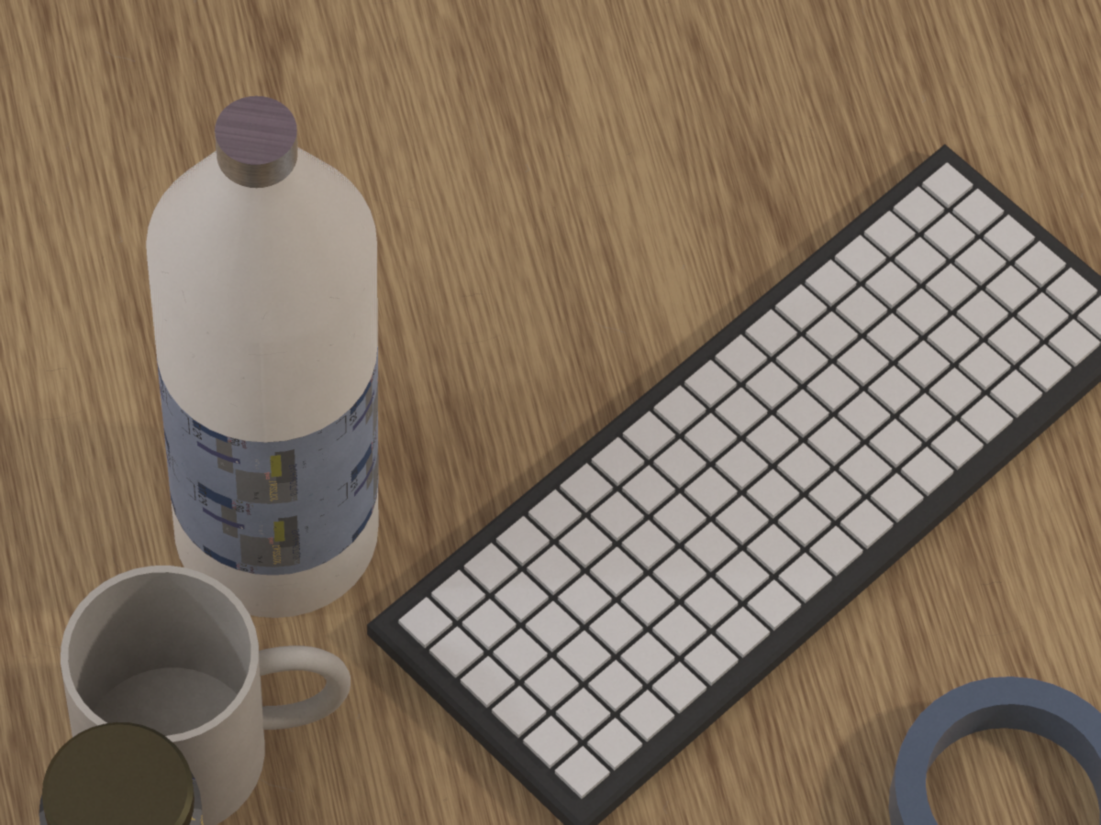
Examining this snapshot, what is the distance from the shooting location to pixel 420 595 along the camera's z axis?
1717mm

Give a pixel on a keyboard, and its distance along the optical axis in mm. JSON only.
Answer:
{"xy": [753, 490], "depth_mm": 1744}

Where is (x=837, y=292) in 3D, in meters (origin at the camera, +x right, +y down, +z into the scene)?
(0.127, -0.053, 1.795)

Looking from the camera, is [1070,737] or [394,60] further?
[394,60]

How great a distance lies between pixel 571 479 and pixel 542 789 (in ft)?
0.475

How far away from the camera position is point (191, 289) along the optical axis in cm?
151.9

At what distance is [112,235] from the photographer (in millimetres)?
1816

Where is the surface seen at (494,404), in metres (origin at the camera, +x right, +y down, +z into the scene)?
(-0.025, -0.003, 1.780)

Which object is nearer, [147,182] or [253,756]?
[253,756]

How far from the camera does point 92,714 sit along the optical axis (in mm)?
1598

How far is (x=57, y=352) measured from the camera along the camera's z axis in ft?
5.857

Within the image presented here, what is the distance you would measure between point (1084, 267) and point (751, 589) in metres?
0.226

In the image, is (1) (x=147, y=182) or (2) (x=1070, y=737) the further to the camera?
(1) (x=147, y=182)

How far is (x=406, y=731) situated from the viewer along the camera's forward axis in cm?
170.1

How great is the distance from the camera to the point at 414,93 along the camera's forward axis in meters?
1.859

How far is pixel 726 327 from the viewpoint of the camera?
178.8cm

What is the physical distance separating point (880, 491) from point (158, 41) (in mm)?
403

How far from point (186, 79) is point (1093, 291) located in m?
0.425
